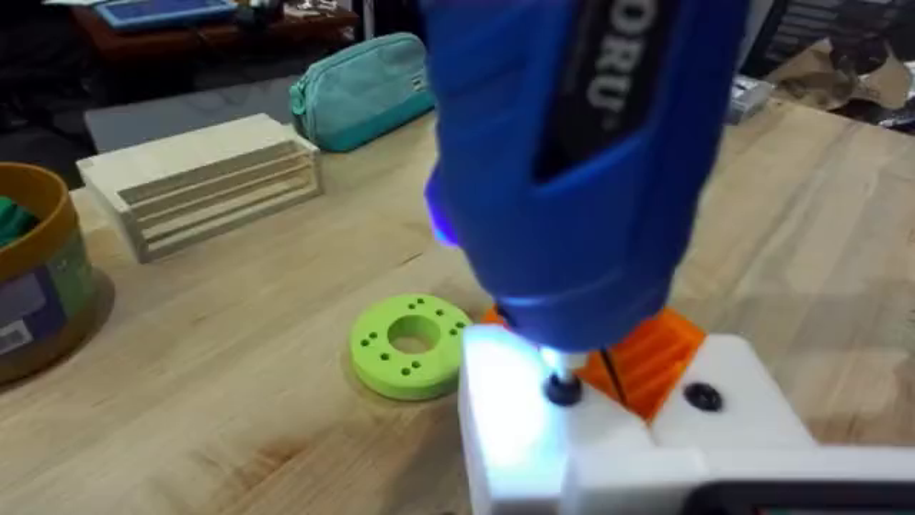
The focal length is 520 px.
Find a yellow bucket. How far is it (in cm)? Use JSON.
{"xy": [30, 272], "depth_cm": 30.9}
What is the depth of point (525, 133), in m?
0.091
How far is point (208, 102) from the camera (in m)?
1.346
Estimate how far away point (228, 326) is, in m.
0.390
